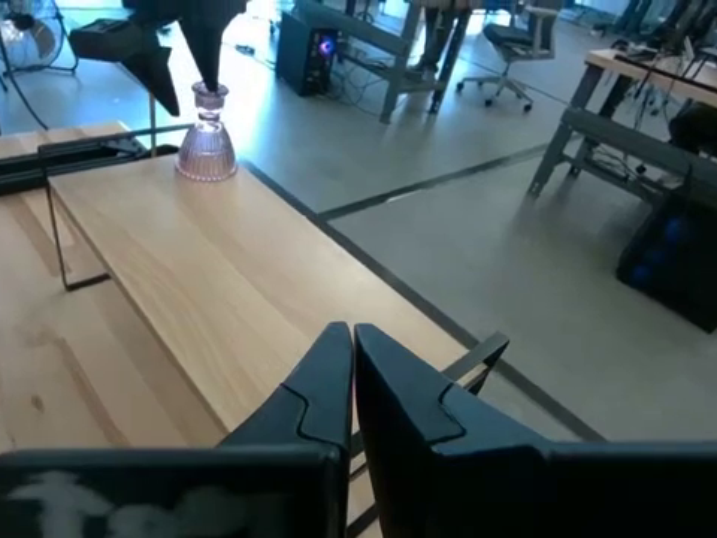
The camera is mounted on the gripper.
Answer this for the image: the spot at pixel 387,23 closer to the camera than the spot at pixel 705,123? Format: JSON
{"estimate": false}
Compared with the spot at pixel 666,295, is the spot at pixel 97,29 farther from the camera? Format: JSON
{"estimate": false}
Estimate how far from the lens the spot at pixel 649,73 is. Measure in m. Format: JSON
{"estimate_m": 2.39}
Which one is farther, camera-wise: the spot at pixel 505,398 or the spot at pixel 442,236? Format: JSON
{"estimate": "spot at pixel 442,236"}
Measure how far the spot at pixel 705,123 and the spot at pixel 387,23 are from each other. Measure in m. Format: JSON
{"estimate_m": 2.02}
Measure the spot at pixel 97,29 to the spot at pixel 442,236, straight line. Measure in m. Format: JSON
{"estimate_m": 2.19}
